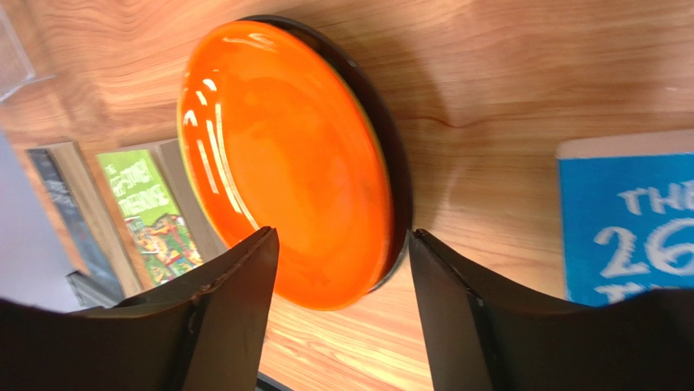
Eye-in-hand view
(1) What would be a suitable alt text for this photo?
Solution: A robot gripper reaches over a shiny oval-looking orange dish on a wooden surface with books on either side.
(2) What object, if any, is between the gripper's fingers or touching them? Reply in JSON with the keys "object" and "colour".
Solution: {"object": "plate", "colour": "orange"}
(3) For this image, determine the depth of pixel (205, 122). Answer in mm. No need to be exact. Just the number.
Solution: 204
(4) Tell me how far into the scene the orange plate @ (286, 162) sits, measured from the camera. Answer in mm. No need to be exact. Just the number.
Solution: 190
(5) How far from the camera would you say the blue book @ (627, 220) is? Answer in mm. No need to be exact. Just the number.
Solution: 104
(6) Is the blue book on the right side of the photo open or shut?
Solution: The blue book on the right is shut.
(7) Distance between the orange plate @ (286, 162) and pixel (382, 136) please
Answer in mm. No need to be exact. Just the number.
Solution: 64
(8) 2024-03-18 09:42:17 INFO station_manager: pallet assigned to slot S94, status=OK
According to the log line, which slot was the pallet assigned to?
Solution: The pallet was assigned to slot S94.
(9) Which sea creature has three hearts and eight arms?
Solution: An octopus has three hearts and eight arms.
